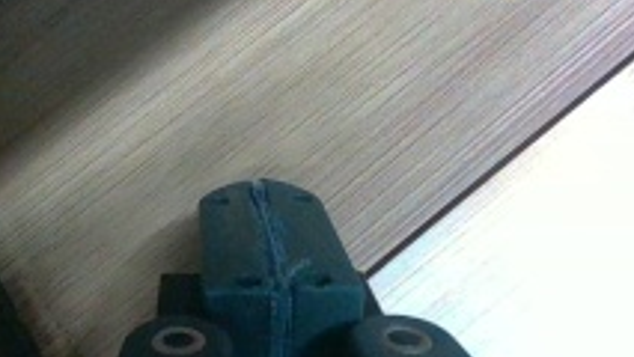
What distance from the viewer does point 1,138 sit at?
0.127 m

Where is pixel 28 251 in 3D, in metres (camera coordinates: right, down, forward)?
(-0.056, 0.014, 0.118)

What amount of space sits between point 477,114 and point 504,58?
0.041ft

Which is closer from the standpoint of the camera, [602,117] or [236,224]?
[236,224]

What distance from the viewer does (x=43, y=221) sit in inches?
4.71

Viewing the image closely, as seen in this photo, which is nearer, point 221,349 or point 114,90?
point 221,349

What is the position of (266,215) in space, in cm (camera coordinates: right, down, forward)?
(-0.7, 0.5, 9.1)

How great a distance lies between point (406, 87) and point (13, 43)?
0.084m

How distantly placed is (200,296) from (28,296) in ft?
0.174

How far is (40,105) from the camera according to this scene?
0.129 meters

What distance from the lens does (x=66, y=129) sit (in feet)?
0.416

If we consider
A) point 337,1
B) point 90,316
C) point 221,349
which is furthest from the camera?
point 337,1

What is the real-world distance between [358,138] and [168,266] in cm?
4.2

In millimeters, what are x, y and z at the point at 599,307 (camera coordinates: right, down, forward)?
(45, 21, 114)

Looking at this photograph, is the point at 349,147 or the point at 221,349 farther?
the point at 349,147

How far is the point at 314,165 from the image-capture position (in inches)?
4.81

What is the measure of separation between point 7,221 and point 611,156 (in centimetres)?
11.1

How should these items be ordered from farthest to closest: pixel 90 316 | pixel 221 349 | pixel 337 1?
pixel 337 1
pixel 90 316
pixel 221 349

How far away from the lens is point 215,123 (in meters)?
0.126

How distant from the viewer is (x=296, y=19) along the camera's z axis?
0.134 m

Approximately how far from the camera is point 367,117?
0.125 m

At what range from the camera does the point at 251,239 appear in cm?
8.5

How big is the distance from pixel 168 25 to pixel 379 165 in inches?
2.10
